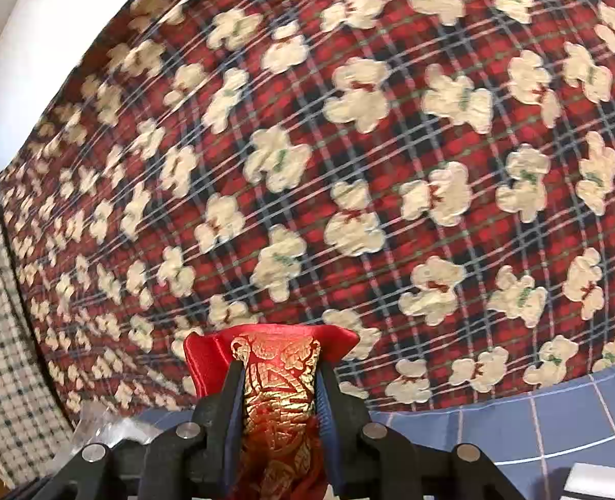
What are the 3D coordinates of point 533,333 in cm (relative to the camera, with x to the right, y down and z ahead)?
(25.6, 8.2, 27.6)

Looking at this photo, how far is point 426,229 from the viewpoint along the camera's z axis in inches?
11.44

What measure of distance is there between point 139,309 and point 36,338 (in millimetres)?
676

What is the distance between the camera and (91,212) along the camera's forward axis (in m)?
0.467

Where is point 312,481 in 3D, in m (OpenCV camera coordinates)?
(0.003, 0.076, 0.084)

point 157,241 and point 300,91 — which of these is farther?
point 157,241

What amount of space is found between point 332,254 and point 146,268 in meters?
0.283

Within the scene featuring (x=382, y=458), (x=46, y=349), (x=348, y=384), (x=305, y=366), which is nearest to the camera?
(x=382, y=458)

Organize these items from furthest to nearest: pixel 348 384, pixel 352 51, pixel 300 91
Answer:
pixel 348 384
pixel 300 91
pixel 352 51

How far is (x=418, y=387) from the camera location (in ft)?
1.109

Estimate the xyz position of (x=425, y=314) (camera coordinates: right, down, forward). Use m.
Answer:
(0.125, 0.064, 0.310)

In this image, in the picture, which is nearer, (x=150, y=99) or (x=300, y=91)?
(x=300, y=91)

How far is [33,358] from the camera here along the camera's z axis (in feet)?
2.192

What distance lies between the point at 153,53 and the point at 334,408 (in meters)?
0.488

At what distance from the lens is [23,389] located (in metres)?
0.613

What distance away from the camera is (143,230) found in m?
0.406

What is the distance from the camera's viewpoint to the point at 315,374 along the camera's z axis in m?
0.103

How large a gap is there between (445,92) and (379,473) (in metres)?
0.307

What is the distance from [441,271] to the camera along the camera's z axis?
0.968 ft

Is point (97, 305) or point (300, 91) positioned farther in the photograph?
point (97, 305)

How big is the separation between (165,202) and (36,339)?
0.832 m

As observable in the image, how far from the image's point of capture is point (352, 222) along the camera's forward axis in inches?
12.23

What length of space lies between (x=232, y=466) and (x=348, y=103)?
29.8cm
